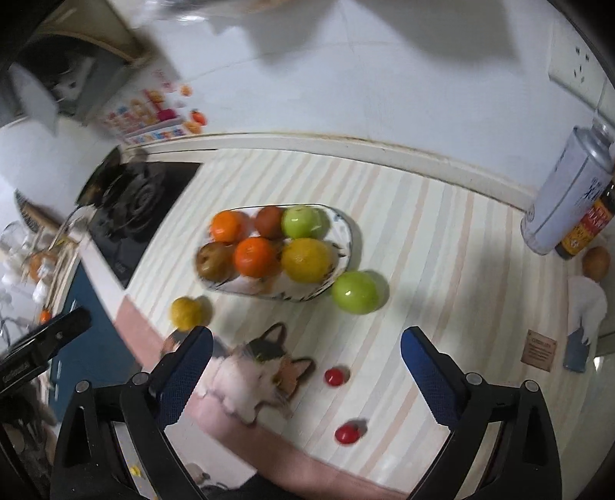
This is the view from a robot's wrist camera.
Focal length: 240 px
<question>Would the yellow lemon @ (306, 257) go between two walls 3 cm apart? True or false?</question>
<answer>false</answer>
<question>The green apple @ (355, 292) — how wide is it in reality? Roughly is fine.</question>
<answer>5 cm</answer>
<question>Give an estimate of the distance between the green fruit @ (302, 221) and the yellow lemon @ (306, 257). Roughly is fine.</question>
<answer>6 cm</answer>
